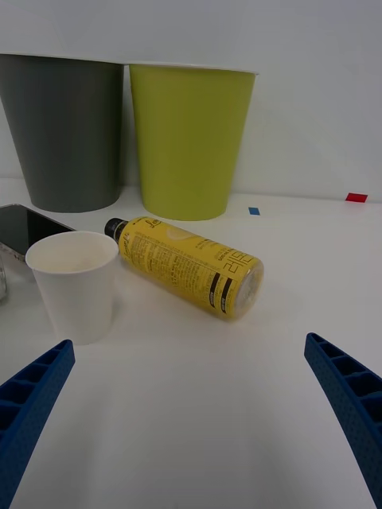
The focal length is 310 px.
Q1. In a copy of this image mirrored left-to-right, is the yellow bottle at [223, 281] to the left or right of the white paper cup?
1) left
2) right
A1. 1

Q2. If a box is put right beside the white paper cup on its left-hand side in the picture, is it horizontally closer to the yellow bottle at [223, 281] than the white paper cup is?
1) yes
2) no
A2. 2

Q3. Which side, right or left, should the arm veer to avoid clipping the gray bin at [65, 131]?
1) left
2) right
A3. 2

Q4. If a hand at the photo's centre reaches for the gray bin at [65, 131], does it go left or right?
1) right
2) left
A4. 2

